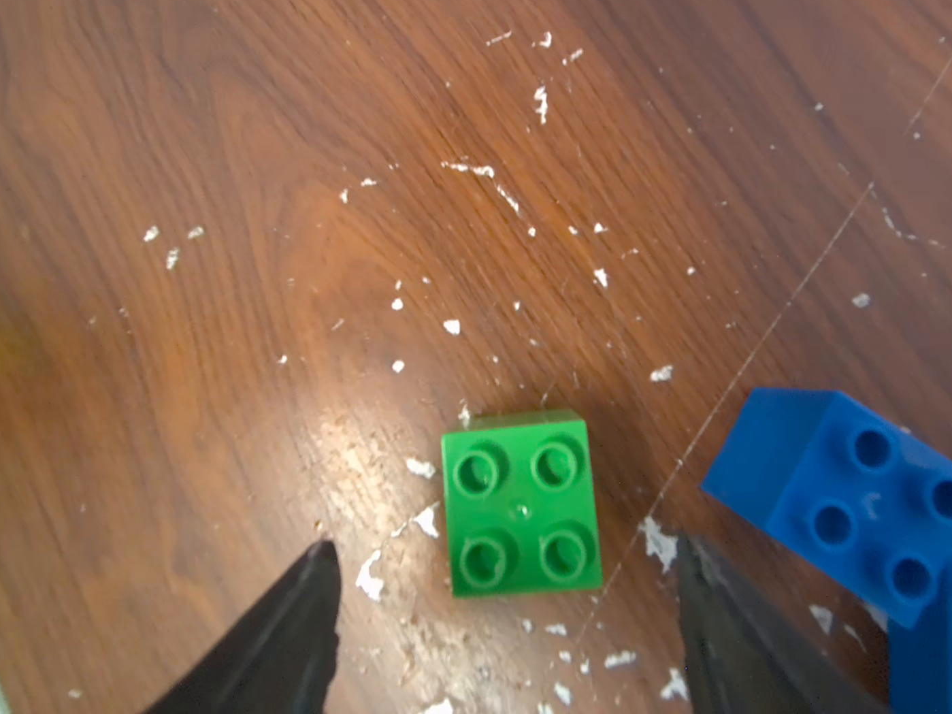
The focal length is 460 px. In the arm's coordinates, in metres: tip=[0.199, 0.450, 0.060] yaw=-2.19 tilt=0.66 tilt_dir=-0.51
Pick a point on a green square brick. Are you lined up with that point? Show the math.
Green square brick: at (520, 485)
Spot straight below the gripper: (496, 566)
Offset right in the image ≈ 0.005 m
Offset up in the image ≈ 0.015 m
Image right, in the arm's axes = (cos(yaw), sin(yaw)) = (cos(-2.19), sin(-2.19)) = (-0.580, -0.814)
Image up, in the arm's axes = (-sin(yaw), cos(yaw)) = (0.814, -0.580)
Move = offset right * image right + offset up * image up = 0.005 * (-0.580, -0.814) + 0.015 * (0.814, -0.580) = (0.009, -0.013) m
Goal = tip + move = (0.199, 0.450) + (0.009, -0.013) = (0.208, 0.437) m
Length of the move = sqrt(0.009^2 + (-0.013)^2) = 0.016 m
Lined up (within 0.02 m)? 0.016 < 0.02, so yes
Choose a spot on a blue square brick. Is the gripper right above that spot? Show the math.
Blue square brick: at (819, 471)
Spot straight below the gripper: (496, 566)
Offset right in the image ≈ 0.068 m
Offset up in the image ≈ 0.019 m
Image right, in the arm's axes = (cos(yaw), sin(yaw)) = (cos(-2.19), sin(-2.19)) = (-0.580, -0.814)
Image up, in the arm's axes = (-sin(yaw), cos(yaw)) = (0.814, -0.580)
Move = offset right * image right + offset up * image up = 0.068 * (-0.580, -0.814) + 0.019 * (0.814, -0.580) = (-0.024, -0.066) m
Goal = tip + move = (0.199, 0.450) + (-0.024, -0.066) = (0.175, 0.384) m
Length of the move = sqrt((-0.024)^2 + (-0.066)^2) = 0.070 m
Lined up (within 0.02 m)? 0.070 >= 0.02, so no
